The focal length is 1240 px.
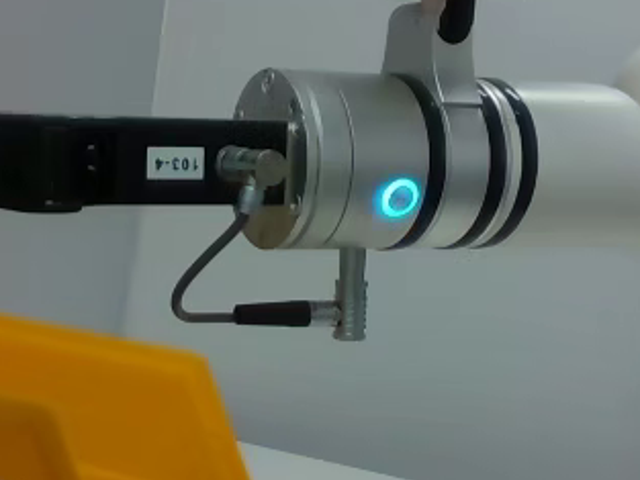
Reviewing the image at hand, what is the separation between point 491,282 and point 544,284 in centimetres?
3.7

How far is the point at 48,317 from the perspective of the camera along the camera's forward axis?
83.5 cm

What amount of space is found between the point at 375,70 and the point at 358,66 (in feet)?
0.04

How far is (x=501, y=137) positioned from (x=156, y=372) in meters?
0.20

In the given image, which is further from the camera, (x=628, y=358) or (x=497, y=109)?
(x=628, y=358)

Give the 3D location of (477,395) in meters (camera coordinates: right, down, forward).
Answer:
(0.116, 0.115, 0.933)

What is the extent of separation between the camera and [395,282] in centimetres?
93.3

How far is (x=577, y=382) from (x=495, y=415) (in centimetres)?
6.3

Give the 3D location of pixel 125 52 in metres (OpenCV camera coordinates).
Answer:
(-0.138, -0.134, 0.881)

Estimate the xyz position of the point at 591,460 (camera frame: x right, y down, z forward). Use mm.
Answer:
(197, 162, 931)

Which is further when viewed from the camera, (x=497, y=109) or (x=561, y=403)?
(x=561, y=403)

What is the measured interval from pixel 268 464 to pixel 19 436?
1.420ft

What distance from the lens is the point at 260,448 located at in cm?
87.5

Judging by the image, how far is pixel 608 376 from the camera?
0.92 metres

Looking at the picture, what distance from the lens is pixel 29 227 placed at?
0.79 meters

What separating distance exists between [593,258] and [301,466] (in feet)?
0.86

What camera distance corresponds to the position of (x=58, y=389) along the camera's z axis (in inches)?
21.85

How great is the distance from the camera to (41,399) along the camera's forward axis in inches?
21.96

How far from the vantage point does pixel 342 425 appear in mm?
947

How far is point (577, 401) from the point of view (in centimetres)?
92.8
